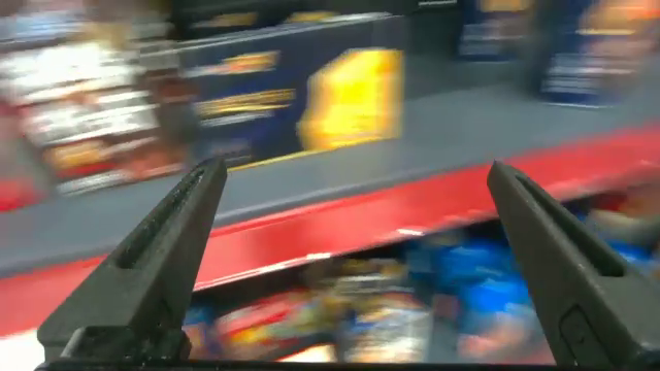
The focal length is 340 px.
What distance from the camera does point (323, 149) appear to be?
29.7 cm

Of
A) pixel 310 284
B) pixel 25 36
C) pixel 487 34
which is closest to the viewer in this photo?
pixel 25 36

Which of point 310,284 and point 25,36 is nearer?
point 25,36

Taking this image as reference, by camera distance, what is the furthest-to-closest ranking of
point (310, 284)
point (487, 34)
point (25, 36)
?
point (310, 284) > point (487, 34) > point (25, 36)

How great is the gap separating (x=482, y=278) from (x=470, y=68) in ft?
1.013

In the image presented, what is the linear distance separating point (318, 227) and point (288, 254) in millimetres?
31

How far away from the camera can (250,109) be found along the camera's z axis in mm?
257

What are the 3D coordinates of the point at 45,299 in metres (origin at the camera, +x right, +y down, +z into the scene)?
(-0.204, 0.080, 0.238)

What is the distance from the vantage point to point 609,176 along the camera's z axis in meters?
0.304

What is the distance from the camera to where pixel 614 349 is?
0.068 metres

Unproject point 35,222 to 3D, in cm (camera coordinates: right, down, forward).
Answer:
(-23.4, 2.8, 26.4)

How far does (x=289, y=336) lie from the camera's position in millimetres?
611

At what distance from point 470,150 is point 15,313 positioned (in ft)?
1.213

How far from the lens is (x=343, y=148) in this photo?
0.991 feet

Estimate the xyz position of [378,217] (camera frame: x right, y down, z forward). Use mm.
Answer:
(38, 24, 263)

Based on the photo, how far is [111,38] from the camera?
0.704 feet

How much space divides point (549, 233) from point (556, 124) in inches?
11.06

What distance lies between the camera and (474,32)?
0.446 metres

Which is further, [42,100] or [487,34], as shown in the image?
[487,34]

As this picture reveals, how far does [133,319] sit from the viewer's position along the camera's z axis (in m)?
0.067

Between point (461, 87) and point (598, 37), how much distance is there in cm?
13.3

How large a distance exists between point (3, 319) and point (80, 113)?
0.158 m
